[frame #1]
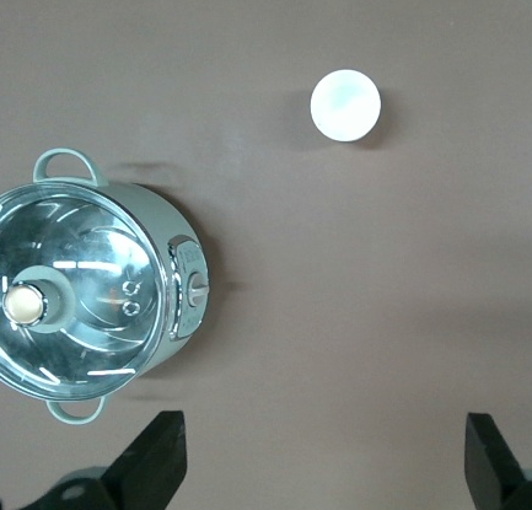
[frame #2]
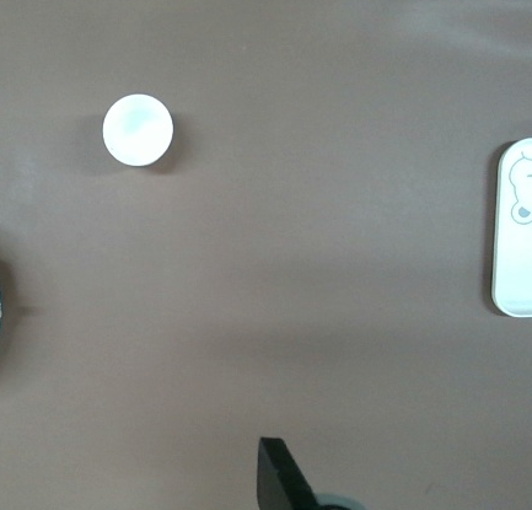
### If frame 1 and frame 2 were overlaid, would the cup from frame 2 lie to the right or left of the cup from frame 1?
left

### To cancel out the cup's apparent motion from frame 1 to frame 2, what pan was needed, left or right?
left

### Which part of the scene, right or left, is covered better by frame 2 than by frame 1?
right

